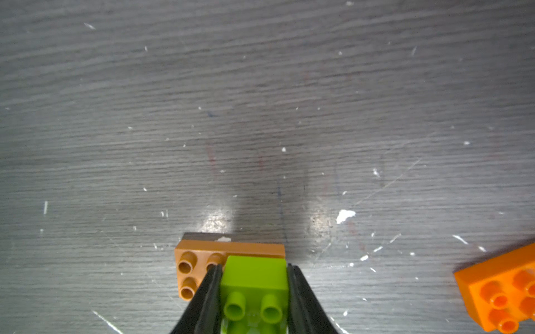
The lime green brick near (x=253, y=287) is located 18 mm from the end effector's fingertips.
